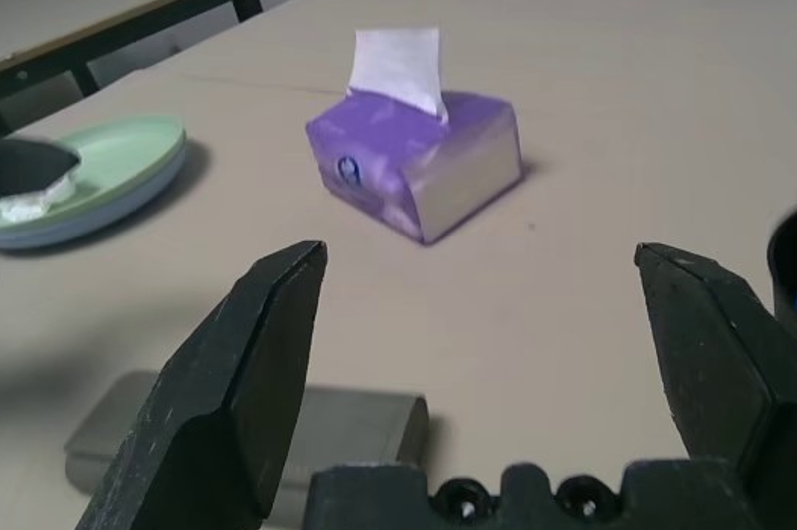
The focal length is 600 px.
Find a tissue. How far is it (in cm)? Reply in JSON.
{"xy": [415, 155], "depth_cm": 36.2}
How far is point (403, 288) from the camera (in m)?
0.351
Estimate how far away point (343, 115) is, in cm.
42.1
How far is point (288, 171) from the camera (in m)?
0.500
